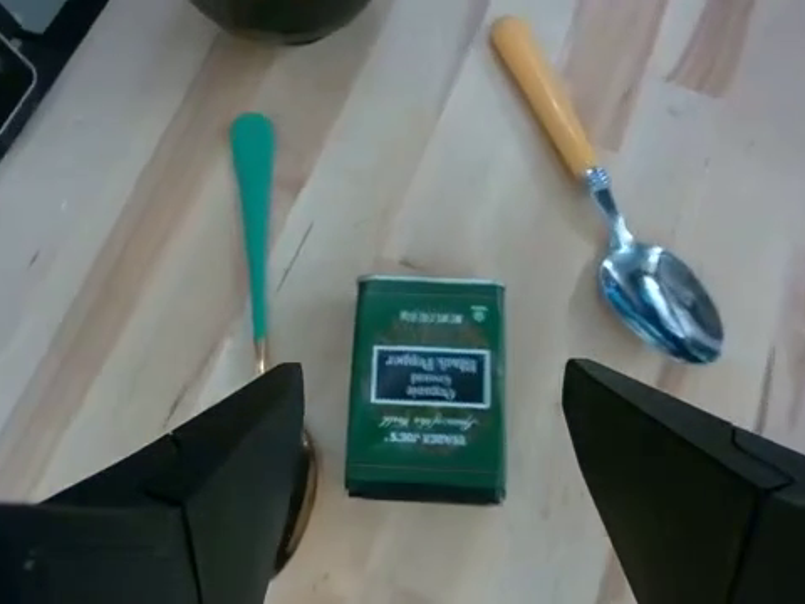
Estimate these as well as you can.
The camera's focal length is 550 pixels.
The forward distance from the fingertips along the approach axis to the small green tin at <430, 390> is 8.0 centimetres.
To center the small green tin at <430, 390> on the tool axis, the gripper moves 0.2 centimetres right and 4.5 centimetres down.
